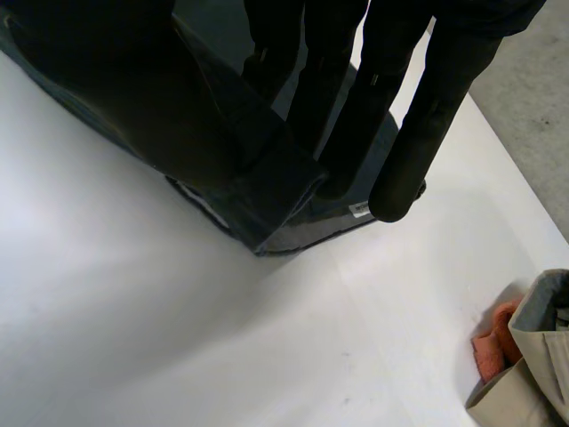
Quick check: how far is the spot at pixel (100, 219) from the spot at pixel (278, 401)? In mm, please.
That's roughly 177 millimeters.
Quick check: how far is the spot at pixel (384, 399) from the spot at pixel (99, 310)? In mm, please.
That's roughly 232 millimeters.
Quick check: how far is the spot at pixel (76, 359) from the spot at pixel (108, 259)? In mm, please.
That's roughly 62 millimeters.
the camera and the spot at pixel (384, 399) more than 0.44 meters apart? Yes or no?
no
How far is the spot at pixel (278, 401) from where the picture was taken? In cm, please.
Looks like 25 centimeters.
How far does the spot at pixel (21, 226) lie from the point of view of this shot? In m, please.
It's 0.21 meters away.
